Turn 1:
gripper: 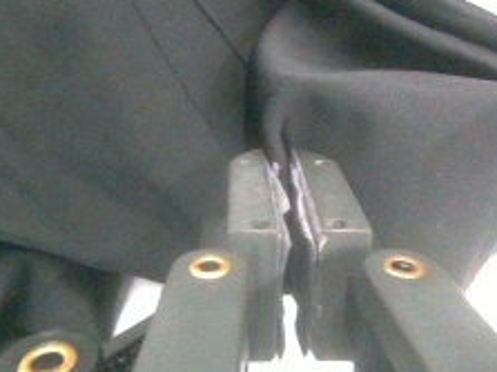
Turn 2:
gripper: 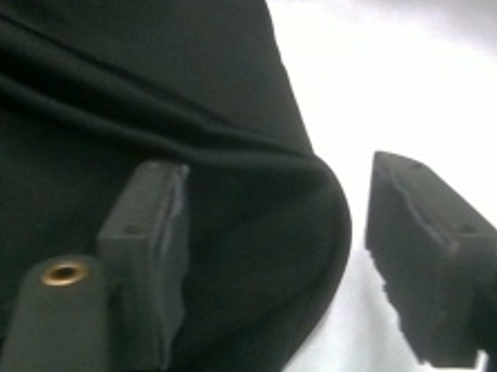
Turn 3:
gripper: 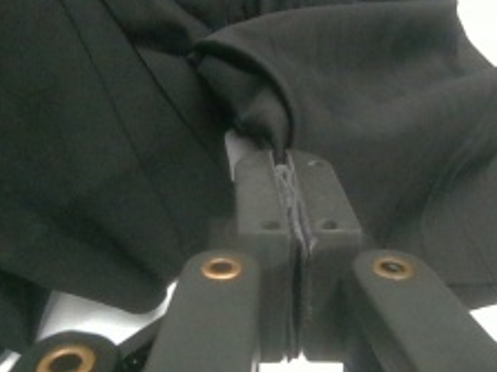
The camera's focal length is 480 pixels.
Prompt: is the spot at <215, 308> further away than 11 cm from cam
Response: No

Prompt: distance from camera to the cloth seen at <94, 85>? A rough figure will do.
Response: About 13 cm

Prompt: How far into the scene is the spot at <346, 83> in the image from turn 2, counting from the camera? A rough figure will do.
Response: About 16 cm

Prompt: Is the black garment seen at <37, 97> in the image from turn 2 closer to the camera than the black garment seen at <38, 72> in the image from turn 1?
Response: No

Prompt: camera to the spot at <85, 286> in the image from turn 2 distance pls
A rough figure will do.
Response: About 6 cm

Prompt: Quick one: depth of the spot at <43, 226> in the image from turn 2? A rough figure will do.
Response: About 11 cm

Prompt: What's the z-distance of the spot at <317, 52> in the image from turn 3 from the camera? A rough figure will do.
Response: About 17 cm

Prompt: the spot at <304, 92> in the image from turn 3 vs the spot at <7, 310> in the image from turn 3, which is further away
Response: The spot at <304, 92> in the image from turn 3

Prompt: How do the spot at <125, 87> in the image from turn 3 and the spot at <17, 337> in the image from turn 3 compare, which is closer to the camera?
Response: The spot at <17, 337> in the image from turn 3

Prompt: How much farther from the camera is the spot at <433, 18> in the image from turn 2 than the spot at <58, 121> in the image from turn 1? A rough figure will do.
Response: 9 cm

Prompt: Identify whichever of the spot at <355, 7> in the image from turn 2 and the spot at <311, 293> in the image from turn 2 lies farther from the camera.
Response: The spot at <355, 7> in the image from turn 2

